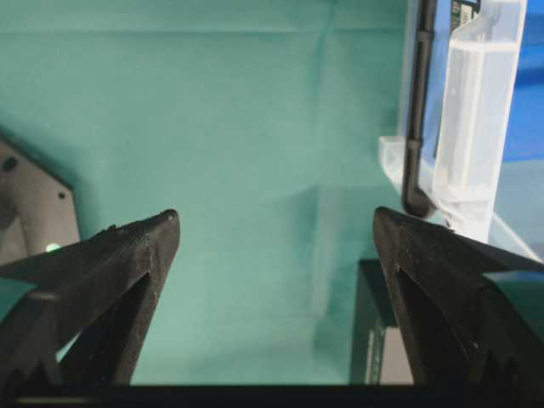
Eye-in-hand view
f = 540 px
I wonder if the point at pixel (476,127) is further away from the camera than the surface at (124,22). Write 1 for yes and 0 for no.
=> 0
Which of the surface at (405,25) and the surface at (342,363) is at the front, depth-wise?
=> the surface at (405,25)
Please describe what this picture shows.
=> Two dark gripper fingers extend over a creased green surface, with a translucent plastic object, a black rod and blue material at the upper right and a grey piece with holes at the left edge.
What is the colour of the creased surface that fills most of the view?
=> The surface is green with a bluish tint.
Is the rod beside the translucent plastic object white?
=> No, the rod is black.
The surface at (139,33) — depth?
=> 36.1cm
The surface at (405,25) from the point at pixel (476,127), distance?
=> 16.2cm
